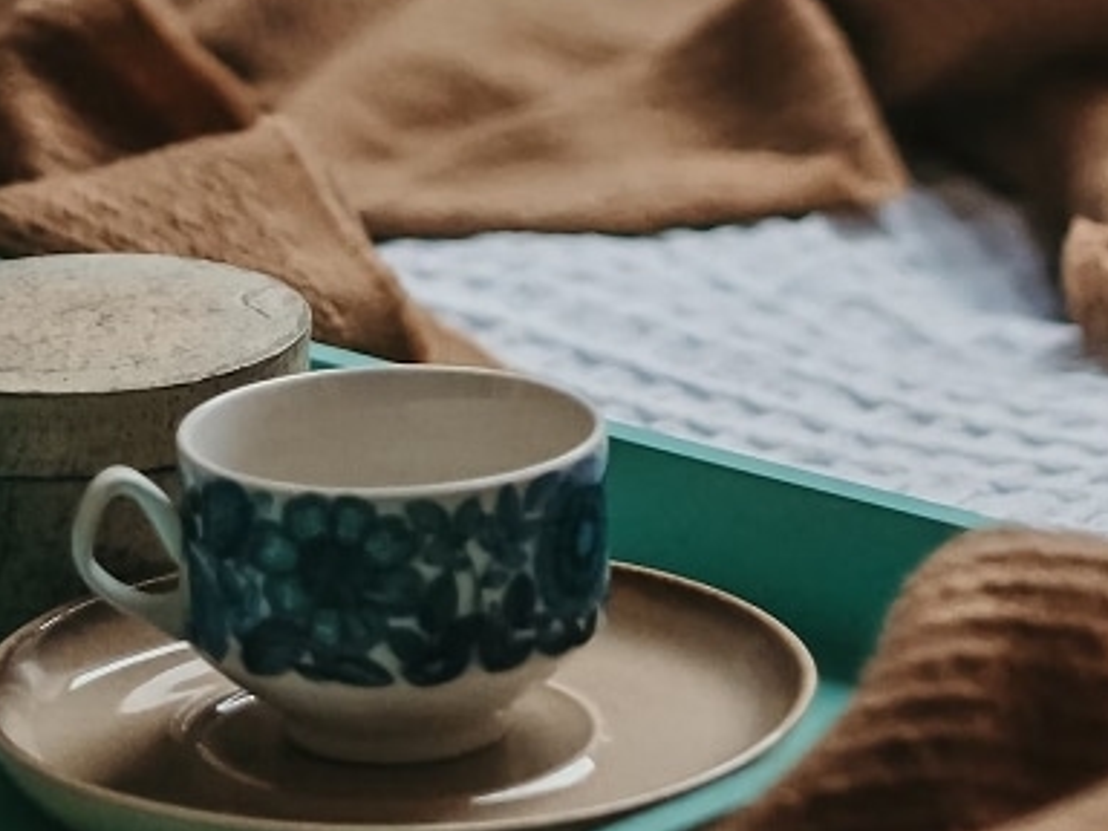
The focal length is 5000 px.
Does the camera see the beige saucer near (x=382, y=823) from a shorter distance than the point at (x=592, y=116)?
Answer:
yes
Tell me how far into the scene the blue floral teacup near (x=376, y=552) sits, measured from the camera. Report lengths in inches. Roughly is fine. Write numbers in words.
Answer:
thirty-five inches
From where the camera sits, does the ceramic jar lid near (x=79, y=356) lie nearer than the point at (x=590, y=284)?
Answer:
yes
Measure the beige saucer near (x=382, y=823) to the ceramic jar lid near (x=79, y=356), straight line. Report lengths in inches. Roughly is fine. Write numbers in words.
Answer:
six inches
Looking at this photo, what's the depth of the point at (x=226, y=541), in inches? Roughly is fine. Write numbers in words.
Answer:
thirty-five inches
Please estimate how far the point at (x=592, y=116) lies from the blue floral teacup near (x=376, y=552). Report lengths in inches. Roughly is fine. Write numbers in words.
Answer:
twenty-three inches
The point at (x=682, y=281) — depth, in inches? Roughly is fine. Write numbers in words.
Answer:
fifty-four inches
